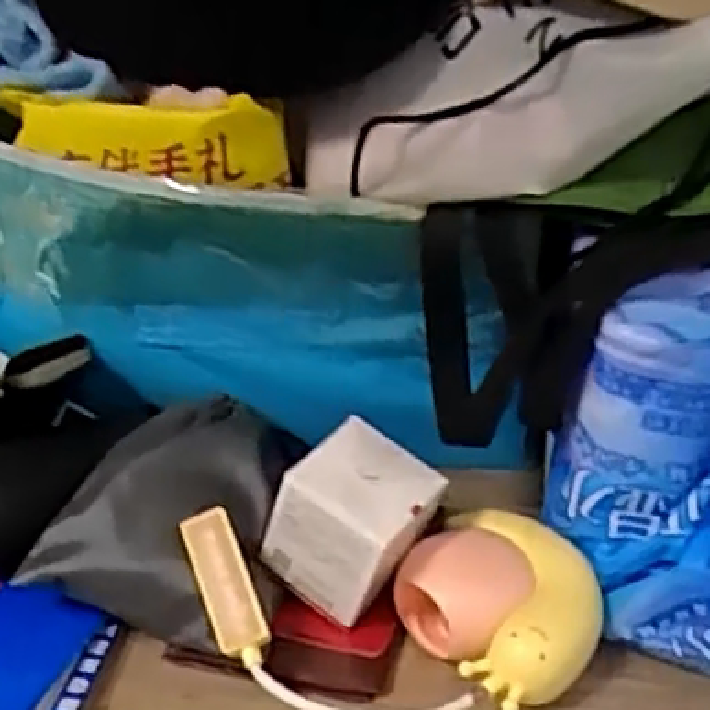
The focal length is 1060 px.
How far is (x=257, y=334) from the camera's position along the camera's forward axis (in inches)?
25.72

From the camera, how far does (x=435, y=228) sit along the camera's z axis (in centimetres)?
59.6

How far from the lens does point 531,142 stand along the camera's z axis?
0.55 m

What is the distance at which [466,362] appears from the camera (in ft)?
2.21

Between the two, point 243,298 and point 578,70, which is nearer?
point 578,70

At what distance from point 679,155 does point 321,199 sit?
7.52 inches

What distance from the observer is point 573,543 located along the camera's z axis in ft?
1.88

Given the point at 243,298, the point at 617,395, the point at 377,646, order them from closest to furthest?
the point at 617,395 < the point at 377,646 < the point at 243,298

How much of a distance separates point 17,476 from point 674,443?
364mm

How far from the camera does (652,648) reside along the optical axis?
0.55 m

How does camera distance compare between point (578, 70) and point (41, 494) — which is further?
point (41, 494)

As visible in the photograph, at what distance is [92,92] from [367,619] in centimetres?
33.4

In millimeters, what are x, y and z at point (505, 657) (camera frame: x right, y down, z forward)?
(75, 151, 524)

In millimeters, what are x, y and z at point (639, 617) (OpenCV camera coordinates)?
(149, 137, 550)

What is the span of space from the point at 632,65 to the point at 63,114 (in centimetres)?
31.5

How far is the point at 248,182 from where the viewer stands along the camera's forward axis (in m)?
0.59

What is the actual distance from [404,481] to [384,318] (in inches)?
5.07

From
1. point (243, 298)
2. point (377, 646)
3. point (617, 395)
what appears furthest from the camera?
point (243, 298)

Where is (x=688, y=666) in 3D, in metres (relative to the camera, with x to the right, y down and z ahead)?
(0.174, 0.162, 0.546)

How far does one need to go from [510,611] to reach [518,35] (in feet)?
0.98

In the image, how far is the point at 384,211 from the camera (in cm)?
58.6

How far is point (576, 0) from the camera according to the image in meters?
0.53
